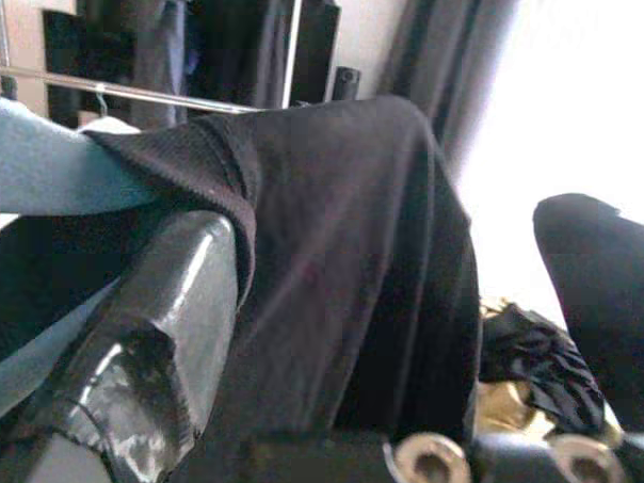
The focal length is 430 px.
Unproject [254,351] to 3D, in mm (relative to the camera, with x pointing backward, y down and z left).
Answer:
(-111, 29, 18)

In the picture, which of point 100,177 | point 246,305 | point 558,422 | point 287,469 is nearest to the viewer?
point 287,469

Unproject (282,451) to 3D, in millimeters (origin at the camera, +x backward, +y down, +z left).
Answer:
(-41, 20, 4)

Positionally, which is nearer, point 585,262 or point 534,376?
point 585,262

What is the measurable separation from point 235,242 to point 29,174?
3.5 centimetres

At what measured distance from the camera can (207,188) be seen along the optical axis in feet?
0.27

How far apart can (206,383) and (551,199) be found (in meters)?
0.08

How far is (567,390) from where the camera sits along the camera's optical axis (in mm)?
663

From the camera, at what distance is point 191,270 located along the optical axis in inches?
2.43

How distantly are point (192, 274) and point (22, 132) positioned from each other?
3.3cm

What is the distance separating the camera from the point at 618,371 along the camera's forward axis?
7.6 cm

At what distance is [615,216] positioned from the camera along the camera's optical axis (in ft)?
0.25

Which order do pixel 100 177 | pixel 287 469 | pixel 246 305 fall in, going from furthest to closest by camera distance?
pixel 246 305, pixel 100 177, pixel 287 469

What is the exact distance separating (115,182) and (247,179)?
0.096 feet

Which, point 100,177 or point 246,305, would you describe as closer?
point 100,177

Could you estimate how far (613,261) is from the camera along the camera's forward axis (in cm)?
7.6

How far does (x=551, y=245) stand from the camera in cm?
9.2

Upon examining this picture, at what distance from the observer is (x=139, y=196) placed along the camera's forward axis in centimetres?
7.7

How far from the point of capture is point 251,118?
103 mm

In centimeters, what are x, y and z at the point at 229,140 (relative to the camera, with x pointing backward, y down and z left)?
(-9.3, -2.3, 2.0)

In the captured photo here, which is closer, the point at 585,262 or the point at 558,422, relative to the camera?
the point at 585,262

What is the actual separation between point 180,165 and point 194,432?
0.154ft
